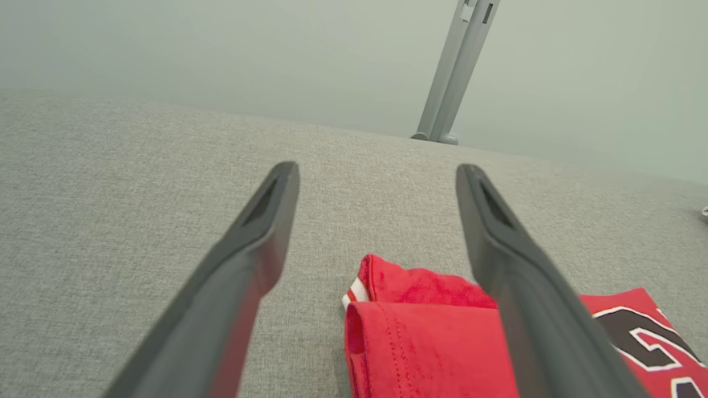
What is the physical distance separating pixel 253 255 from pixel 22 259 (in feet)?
0.723

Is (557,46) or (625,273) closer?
(625,273)

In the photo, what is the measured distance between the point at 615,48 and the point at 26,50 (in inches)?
41.55

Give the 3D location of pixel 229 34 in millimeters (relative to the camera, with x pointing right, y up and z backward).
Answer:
(-209, 278, -632)

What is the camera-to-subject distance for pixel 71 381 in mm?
181

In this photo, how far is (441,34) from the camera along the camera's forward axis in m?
0.663

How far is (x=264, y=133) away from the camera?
39.2 cm

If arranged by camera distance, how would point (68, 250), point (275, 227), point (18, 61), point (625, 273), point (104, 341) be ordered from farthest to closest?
point (18, 61), point (625, 273), point (68, 250), point (104, 341), point (275, 227)

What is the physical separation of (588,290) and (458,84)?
521 mm

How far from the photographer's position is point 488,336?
196 mm

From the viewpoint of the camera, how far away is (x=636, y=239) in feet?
1.201

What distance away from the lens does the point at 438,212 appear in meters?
0.334

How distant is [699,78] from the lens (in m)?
0.755

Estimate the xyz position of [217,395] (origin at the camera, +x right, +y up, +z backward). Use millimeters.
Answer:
(-22, -31, -65)

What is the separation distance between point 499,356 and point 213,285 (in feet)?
0.521

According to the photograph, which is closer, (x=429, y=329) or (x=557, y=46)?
(x=429, y=329)

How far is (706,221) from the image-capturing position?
1.454ft

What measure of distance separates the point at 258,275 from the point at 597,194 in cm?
45.8

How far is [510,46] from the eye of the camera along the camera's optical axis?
2.267 ft

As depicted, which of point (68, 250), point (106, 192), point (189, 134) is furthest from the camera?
point (189, 134)

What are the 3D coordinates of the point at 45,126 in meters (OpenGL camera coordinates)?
(-0.266, 0.062, -0.328)

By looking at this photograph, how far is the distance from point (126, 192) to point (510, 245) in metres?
0.277

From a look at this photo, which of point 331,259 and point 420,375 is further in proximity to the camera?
point 331,259
